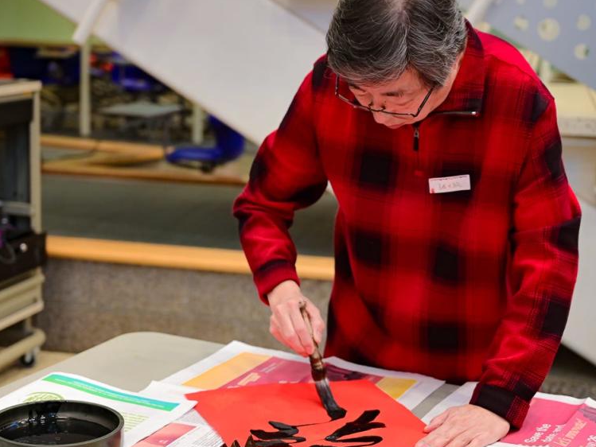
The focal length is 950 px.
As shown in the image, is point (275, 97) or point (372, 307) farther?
point (275, 97)

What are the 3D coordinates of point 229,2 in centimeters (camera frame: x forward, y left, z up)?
(279, 20, 65)

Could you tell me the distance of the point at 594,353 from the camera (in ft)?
9.29

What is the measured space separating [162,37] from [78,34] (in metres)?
0.26

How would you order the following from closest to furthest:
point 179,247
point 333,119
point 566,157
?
point 333,119, point 566,157, point 179,247

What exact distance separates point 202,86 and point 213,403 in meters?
1.72

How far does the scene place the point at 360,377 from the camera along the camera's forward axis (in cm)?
147

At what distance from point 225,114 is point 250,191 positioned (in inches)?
52.5

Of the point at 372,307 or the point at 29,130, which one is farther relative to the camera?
the point at 29,130

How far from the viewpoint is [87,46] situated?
21.8ft

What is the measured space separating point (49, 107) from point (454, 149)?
19.1ft

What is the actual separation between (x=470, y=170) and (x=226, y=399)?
481mm

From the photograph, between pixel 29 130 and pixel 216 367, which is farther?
pixel 29 130

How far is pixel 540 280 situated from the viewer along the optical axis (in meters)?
1.31

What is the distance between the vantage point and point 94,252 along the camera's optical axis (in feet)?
10.5

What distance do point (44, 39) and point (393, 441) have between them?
16.3ft

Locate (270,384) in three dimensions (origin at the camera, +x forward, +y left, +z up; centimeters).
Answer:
(139, 4, -24)

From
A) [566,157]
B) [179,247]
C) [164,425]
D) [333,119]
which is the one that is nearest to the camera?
[164,425]

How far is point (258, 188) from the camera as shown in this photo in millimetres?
1560

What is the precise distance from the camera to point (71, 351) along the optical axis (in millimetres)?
3295

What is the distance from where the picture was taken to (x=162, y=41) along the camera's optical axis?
286cm

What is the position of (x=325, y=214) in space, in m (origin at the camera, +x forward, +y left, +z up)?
(4.46, -0.13, 0.04)

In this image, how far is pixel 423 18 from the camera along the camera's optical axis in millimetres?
1154
